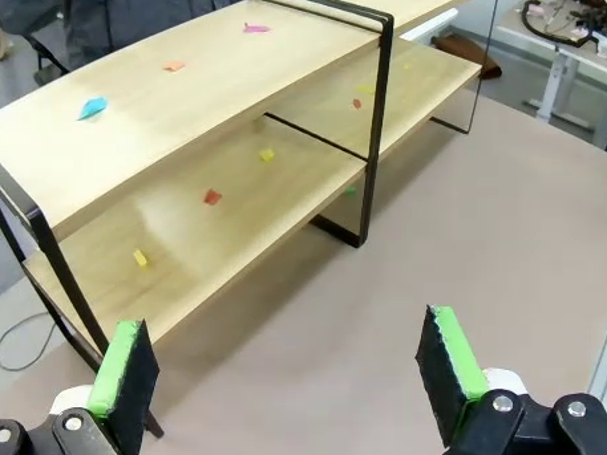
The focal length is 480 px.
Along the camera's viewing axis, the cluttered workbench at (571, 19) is one hundred eighty-five centimetres out.
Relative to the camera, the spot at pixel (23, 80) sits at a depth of two hundred ninety-five centimetres.
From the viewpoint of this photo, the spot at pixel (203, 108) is thirty-eight centimetres away.
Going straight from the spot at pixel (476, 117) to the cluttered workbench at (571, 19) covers one hundred forty centimetres.
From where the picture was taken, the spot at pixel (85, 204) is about twenty-nine centimetres away.
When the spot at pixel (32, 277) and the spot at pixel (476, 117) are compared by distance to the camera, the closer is the spot at pixel (32, 277).
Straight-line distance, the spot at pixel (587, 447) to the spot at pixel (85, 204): thirty centimetres.
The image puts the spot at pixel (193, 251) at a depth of fifty-one centimetres.
